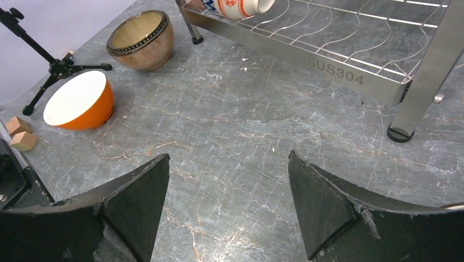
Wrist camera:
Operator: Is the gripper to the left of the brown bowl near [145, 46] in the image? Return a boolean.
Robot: false
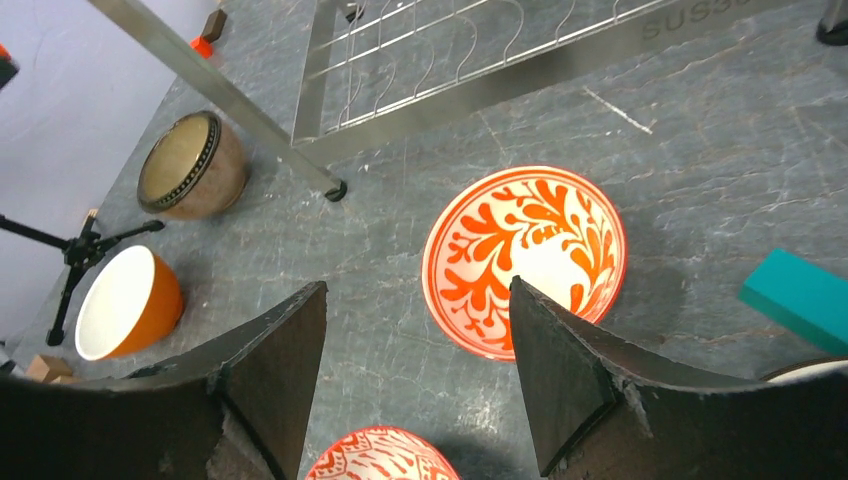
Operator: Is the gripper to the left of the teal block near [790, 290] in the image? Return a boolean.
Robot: true
